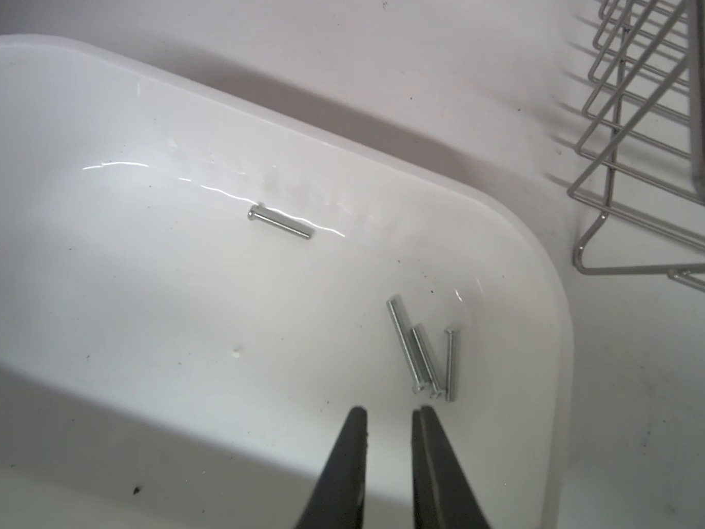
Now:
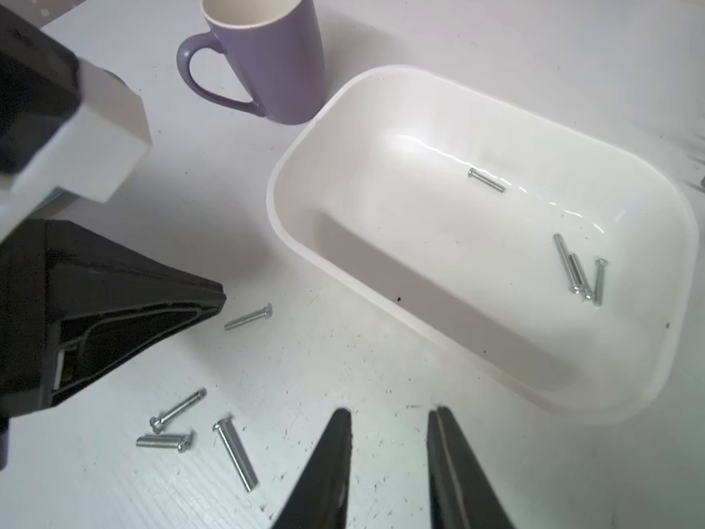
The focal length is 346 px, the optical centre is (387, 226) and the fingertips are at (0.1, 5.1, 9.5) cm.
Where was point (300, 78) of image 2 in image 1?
out of view
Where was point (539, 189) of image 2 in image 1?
[361, 228]
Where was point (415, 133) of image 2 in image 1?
[143, 155]
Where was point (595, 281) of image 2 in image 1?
[446, 364]
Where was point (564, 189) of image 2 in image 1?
[395, 229]
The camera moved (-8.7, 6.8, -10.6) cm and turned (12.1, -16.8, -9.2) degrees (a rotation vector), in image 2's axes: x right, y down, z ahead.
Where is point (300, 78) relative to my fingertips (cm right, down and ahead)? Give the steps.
Match in image 1: out of view, so can't triangulate
Estimated depth ≈ 28.0 cm
Right of the camera ≈ -7.0 cm
Down from the camera ≈ -11.2 cm
Offset = (right, down, depth) − fingertips = (-7.0, -11.2, 28.0) − (0.1, 5.1, 9.5) = (-7.1, -16.3, 18.5) cm
Would closing now pinch that exact spot? no
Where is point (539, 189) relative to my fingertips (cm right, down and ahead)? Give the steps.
Match in image 1: (361, 228)
Lens distortion: small
Without the rotation = (361, 228) rotated by (-12.1, 16.8, 9.2) degrees = (458, 307)
Disparity in y = 307 − 189 = 118 px
Pixels from centre = 307 − 226 = 81 px
Depth = (focal length × move down − pixels from centre × move ahead) ÷ disparity = (346 × 6.8 − 81 × (-10.6)) ÷ 118 = (2352.8 − (-858.6)) ÷ 118 = 3211.4 ÷ 118 = 27.2 cm
Right of the camera = (x − centre x) × depth ÷ focal length = (539 − 387) × 27.2 ÷ 346 = 11.9 cm
Down from the camera = (y − centre y) × depth ÷ focal length = (189 − 226) × 27.2 ÷ 346 = -2.9 cm
Offset = (right, down, depth) − fingertips = (11.9, -2.9, 27.2) − (0.1, 5.1, 9.5) = (11.8, -8.0, 17.7) cm
Would closing now pinch that exact spot? no
